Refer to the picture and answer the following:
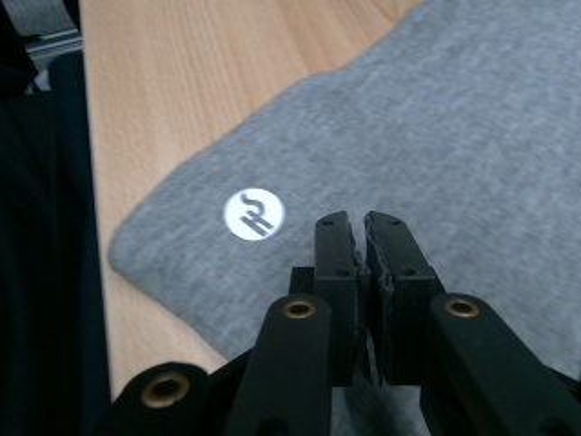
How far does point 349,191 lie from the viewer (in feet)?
0.375

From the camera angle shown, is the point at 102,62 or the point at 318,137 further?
the point at 102,62

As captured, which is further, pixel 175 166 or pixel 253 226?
pixel 175 166

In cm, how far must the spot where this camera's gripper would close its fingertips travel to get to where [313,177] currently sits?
2.3

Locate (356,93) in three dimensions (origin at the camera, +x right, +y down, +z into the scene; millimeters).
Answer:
(24, -45, 142)

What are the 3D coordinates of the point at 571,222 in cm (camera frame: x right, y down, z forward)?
(8.3, 0.1, 11.0)

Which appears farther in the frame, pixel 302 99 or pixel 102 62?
pixel 102 62

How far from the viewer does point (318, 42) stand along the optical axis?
0.529ft

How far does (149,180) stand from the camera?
0.459ft

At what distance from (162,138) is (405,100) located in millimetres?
89

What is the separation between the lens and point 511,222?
0.371ft

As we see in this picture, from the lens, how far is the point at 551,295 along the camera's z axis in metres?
0.103

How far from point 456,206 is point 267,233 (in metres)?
0.058

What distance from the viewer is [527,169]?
11.9 cm

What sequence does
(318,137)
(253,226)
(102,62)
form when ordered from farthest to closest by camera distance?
1. (102,62)
2. (318,137)
3. (253,226)

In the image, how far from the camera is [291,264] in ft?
0.341

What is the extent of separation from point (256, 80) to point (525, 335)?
0.415 feet

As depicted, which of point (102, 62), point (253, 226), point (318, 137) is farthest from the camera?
point (102, 62)

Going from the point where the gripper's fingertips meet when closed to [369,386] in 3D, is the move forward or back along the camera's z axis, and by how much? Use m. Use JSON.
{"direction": "back", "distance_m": 0.020}

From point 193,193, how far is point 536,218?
0.103m

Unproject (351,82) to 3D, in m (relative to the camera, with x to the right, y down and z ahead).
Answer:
(0.023, -0.050, 0.144)

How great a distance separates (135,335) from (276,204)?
5.6 cm

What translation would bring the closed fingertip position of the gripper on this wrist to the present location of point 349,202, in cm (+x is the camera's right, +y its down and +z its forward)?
(-0.2, -1.1, 0.1)

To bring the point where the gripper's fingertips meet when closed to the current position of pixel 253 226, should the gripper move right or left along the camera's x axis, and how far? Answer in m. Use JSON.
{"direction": "left", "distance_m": 0.029}

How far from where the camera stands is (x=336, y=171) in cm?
11.9

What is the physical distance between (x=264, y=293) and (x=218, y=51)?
0.110 metres

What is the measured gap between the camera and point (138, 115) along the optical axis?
0.154 m
